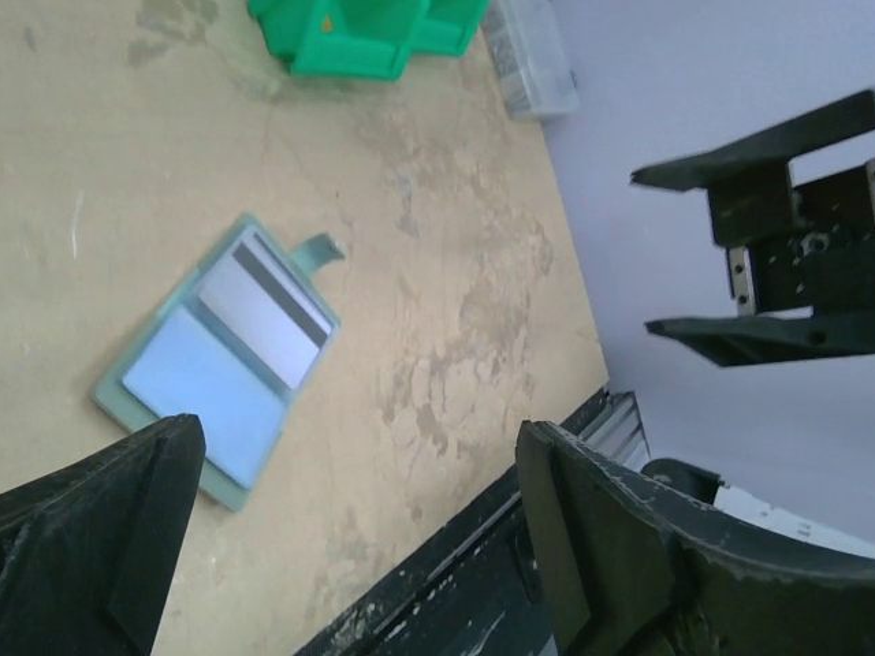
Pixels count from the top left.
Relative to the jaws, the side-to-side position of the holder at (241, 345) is eight centimetres left.
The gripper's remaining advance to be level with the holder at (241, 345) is fifteen centimetres.
